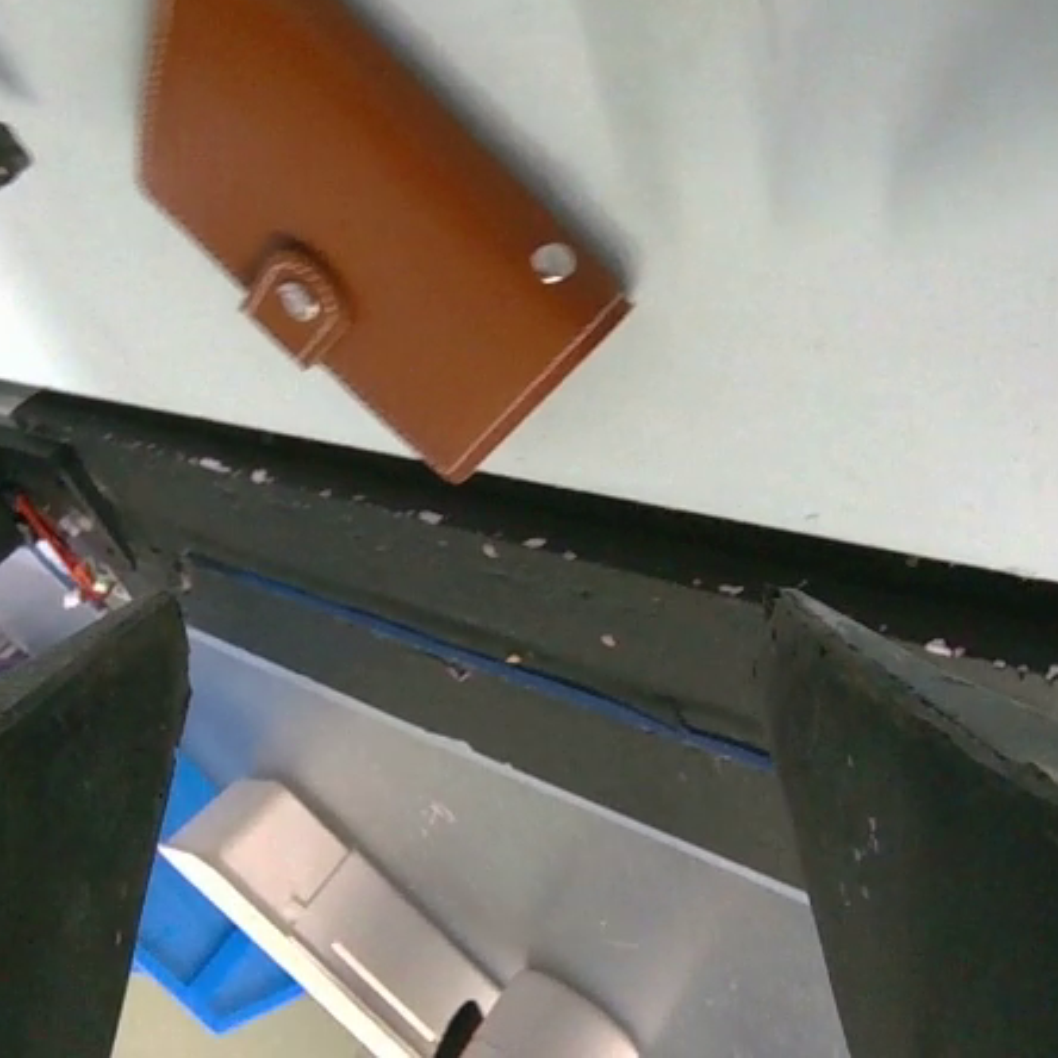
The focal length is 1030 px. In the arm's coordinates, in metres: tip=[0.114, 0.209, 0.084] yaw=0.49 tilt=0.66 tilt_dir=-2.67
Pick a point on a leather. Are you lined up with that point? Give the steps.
Leather: pixel (315, 170)
Going straight down, the gripper lands at: (708, 352)
Error right in the picture ≈ -0.077 m
Error up in the picture ≈ 0.016 m
Picture right, in the arm's axes = (cos(yaw), sin(yaw)) = (cos(0.49), sin(0.49)) = (0.882, 0.471)
Picture up, in the arm's axes = (-sin(yaw), cos(yaw)) = (-0.471, 0.882)
Move = error right × picture right + error up × picture up = -0.077 × (0.882, 0.471) + 0.016 × (-0.471, 0.882) = (-0.075, -0.022) m
Target = tip + move = (0.114, 0.209) + (-0.075, -0.022) = (0.039, 0.187) m
Length of the move = √((-0.075)² + (-0.022)²) = 0.078 m
Lined up (within 0.02 m)? 0.078 ≥ 0.02, so no
